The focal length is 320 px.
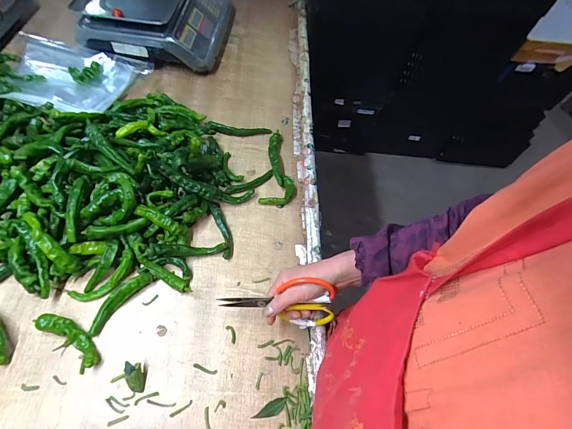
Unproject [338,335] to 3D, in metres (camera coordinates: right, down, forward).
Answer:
(0.063, 0.147, 0.394)

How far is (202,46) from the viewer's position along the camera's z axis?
837 mm

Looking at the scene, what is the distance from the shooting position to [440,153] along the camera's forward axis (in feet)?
6.135

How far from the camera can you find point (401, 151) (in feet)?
6.103

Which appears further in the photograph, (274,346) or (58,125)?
(58,125)

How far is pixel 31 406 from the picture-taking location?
0.451 meters

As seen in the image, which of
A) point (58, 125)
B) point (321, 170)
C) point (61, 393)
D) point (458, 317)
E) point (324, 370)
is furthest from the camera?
point (321, 170)

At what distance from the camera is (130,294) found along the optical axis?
0.531m

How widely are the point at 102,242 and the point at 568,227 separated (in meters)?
0.605

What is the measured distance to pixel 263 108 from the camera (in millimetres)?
813

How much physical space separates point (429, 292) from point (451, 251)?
54 mm

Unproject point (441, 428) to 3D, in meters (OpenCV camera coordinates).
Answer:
(0.097, 0.133, 0.205)

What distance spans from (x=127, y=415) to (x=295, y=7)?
3.998ft

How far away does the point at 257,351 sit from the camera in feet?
1.703

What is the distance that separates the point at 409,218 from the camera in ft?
6.144

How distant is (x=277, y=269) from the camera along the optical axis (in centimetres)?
59.4

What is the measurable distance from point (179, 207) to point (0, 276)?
1.053 ft

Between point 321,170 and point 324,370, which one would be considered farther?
point 321,170

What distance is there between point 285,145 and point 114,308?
48.4 centimetres

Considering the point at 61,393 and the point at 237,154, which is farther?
the point at 237,154

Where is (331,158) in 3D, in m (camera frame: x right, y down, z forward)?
(0.249, -0.312, 1.809)

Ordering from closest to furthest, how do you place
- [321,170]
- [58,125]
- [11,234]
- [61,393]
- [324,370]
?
[324,370]
[61,393]
[11,234]
[58,125]
[321,170]

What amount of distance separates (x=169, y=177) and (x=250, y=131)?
24.0 centimetres
